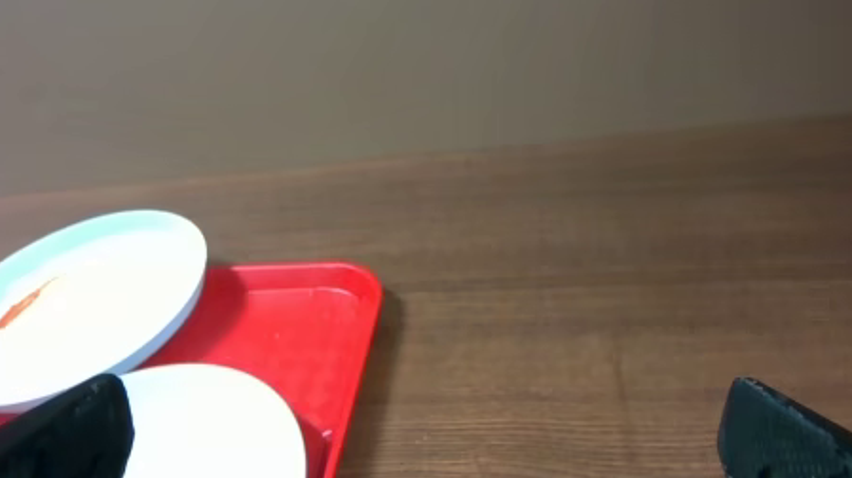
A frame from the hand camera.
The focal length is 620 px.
Operator: How far away from the viewer does the plate located at (65,315) sit, in inches? A rough figure will do. Tell me briefly.
Robot: About 17in.
Operator: I'm aiming for the plate located at (65,315): left or right from here? Tell me briefly.
Robot: left
